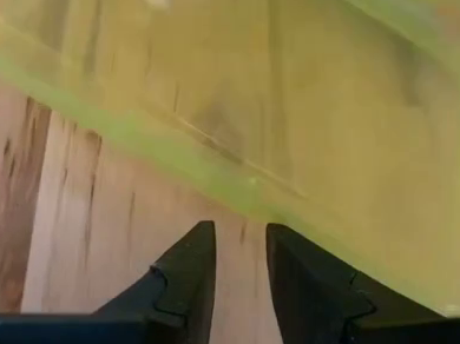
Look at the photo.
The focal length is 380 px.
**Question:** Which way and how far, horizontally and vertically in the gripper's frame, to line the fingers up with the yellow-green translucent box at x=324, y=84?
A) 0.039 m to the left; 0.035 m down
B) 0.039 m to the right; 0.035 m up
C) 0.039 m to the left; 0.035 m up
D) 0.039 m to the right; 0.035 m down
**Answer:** B

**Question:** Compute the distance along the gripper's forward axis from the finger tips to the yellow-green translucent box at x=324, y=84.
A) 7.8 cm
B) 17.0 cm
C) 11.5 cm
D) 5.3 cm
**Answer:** A

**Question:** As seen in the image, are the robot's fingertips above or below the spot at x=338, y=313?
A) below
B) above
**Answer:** B

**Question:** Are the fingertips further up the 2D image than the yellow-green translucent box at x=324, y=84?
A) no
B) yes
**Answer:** A

